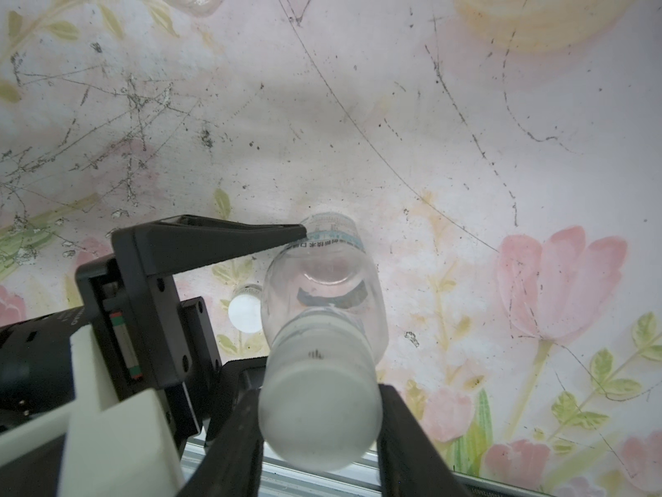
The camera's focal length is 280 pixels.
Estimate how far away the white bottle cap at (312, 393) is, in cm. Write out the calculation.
Physical size ≈ 3.7 cm
Endpoints: (258, 404), (376, 381)
Size in pixels = √((376 - 258)² + (404 - 381)²) = 120 px
Distance from the camera = focal length · physical size / size in pixels = 280 · 3.7 / 120 = 8.6 cm
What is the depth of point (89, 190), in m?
0.261
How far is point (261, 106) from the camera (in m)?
0.230
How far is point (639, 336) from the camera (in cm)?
24.8
